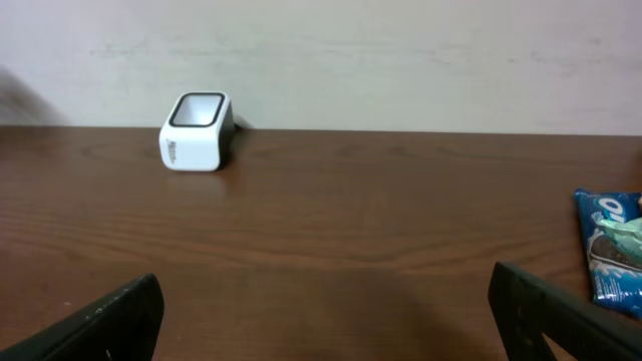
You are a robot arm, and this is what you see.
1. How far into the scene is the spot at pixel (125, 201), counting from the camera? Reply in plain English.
Somewhere near 42.3 centimeters.
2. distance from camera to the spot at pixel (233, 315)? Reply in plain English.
Approximately 27.6 centimeters.
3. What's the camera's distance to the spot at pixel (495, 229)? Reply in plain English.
That's 36.9 centimeters.
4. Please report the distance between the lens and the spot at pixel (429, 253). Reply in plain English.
Looks like 33.9 centimeters.
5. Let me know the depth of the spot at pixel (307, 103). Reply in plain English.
About 57.8 centimeters.
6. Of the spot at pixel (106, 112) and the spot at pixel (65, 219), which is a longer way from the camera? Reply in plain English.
Looks like the spot at pixel (106, 112).
